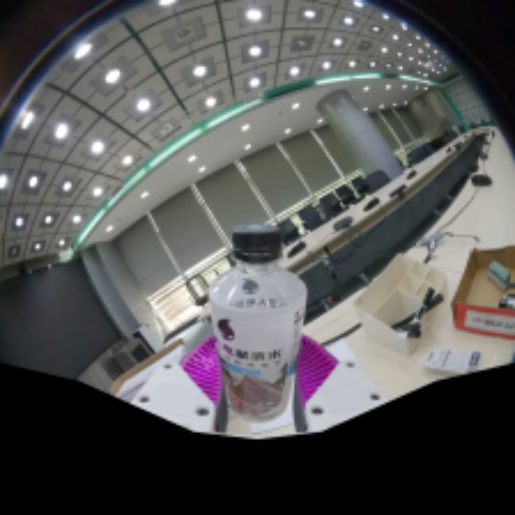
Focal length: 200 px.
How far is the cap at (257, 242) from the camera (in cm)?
9.2
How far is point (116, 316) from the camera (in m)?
3.421
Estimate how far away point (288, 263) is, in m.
1.713
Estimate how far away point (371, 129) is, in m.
3.131
